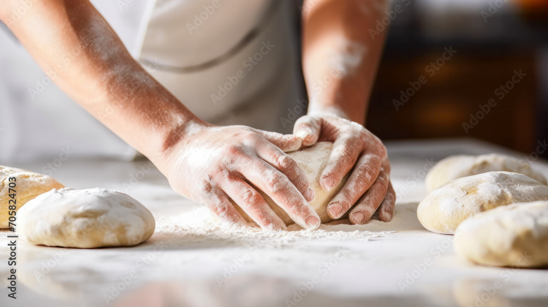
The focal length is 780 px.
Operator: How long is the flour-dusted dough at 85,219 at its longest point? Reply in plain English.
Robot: close to 140 mm
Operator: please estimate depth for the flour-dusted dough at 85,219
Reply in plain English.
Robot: 795 mm, roughly.
